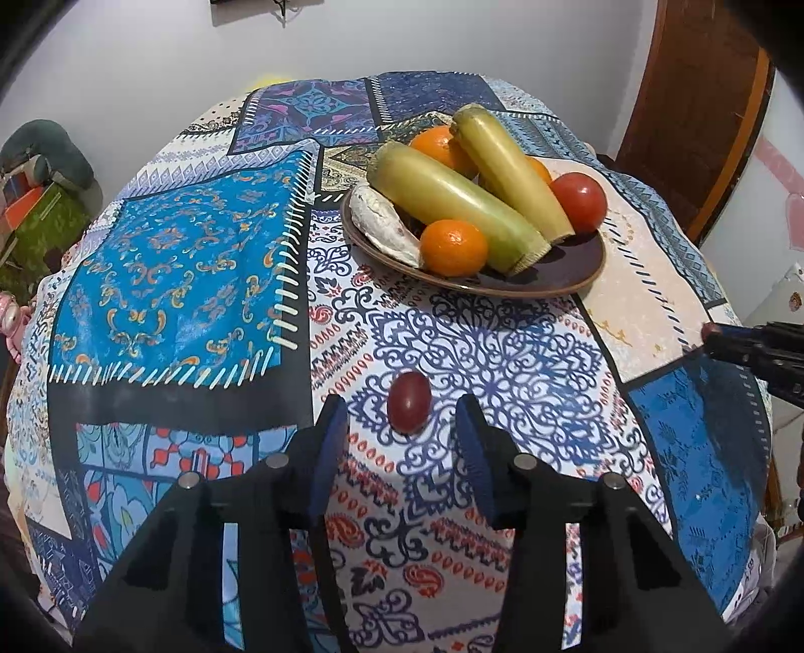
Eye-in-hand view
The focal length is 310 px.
The brown round plate appears at a camera distance of 18.0 cm.
From the image, the width of the small dark red oval grape at <408, 395> is estimated at 1.9 cm.
The real-world width of the small orange mandarin at <453, 245> is close to 3.3 cm.
Taking its longest dimension, the small dark red oval grape at <408, 395> measures about 2.8 cm.
